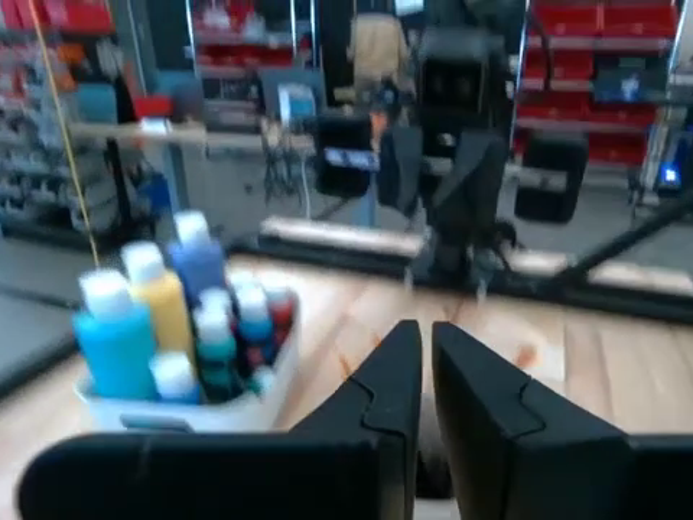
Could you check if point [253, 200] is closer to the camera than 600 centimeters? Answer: yes
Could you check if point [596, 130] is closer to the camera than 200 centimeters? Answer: no
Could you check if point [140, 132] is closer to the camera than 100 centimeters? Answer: no
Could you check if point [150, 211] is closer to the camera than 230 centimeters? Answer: no
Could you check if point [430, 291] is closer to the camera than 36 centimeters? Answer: no
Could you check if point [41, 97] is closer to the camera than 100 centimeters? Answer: no
